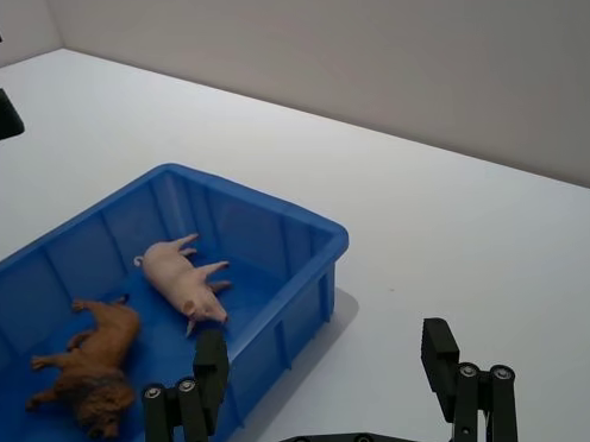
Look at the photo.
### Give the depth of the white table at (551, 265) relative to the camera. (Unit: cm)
36.1 centimeters

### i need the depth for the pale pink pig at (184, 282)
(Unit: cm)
33.5 centimeters

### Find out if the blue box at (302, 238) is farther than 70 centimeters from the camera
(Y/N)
N

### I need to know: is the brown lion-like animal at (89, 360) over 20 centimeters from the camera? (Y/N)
Y

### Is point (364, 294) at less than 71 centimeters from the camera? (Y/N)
Y

